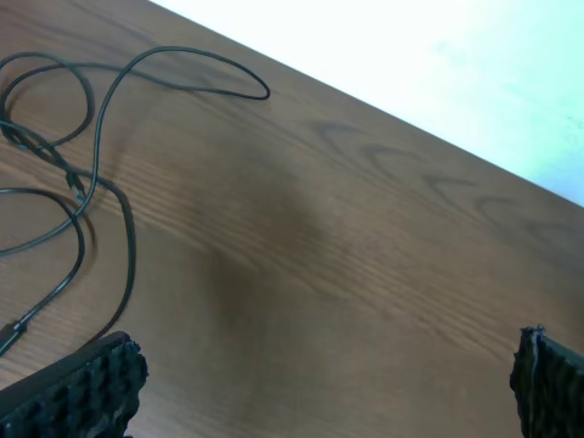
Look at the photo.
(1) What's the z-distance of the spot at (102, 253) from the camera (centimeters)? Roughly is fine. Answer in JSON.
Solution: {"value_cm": 44}
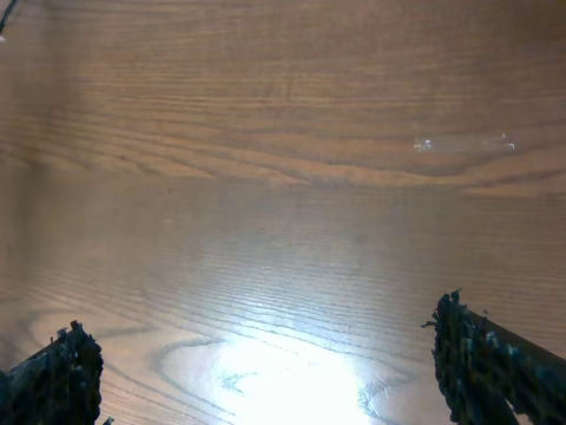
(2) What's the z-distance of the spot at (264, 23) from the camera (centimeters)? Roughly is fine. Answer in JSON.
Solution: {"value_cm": 41}
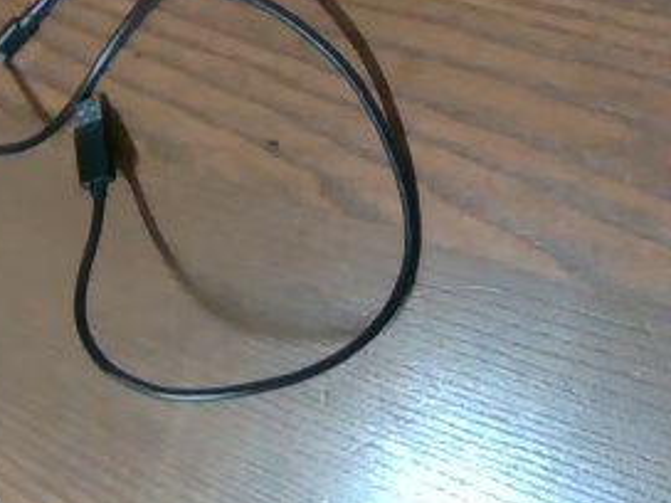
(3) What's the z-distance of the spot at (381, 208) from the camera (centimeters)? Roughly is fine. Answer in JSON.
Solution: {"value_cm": 30}
